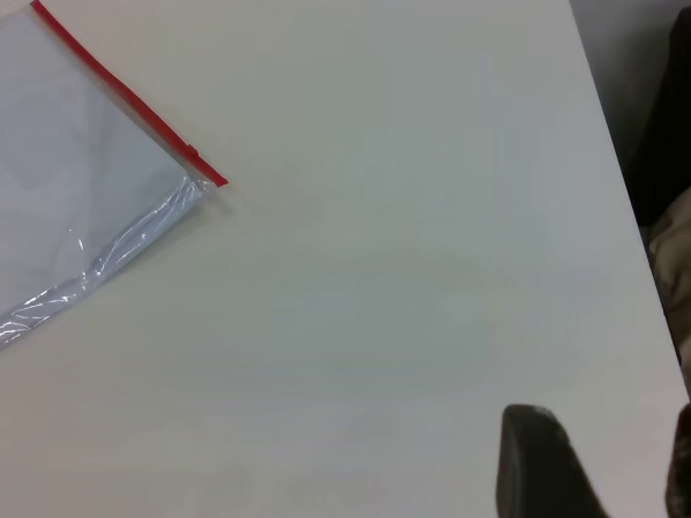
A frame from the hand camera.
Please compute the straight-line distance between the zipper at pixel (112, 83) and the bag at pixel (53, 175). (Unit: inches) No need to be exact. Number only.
4
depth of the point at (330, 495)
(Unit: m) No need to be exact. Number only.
0.46
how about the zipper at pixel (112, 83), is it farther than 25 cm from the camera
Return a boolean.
true
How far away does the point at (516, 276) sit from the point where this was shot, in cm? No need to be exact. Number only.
55
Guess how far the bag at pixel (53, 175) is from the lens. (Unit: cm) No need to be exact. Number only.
57
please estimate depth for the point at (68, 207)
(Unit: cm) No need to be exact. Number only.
55
